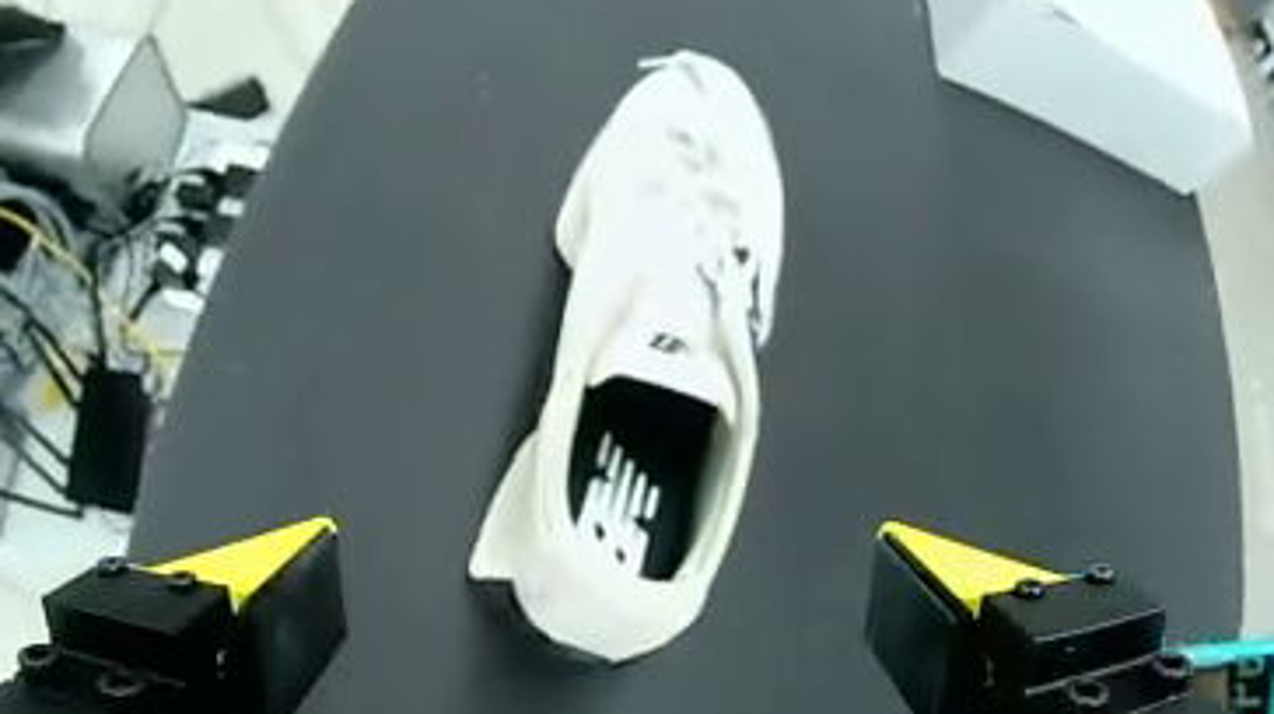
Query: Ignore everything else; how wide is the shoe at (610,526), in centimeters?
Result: My estimate is 7.4 cm.
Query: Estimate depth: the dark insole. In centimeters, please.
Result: 30.6 cm from the camera.
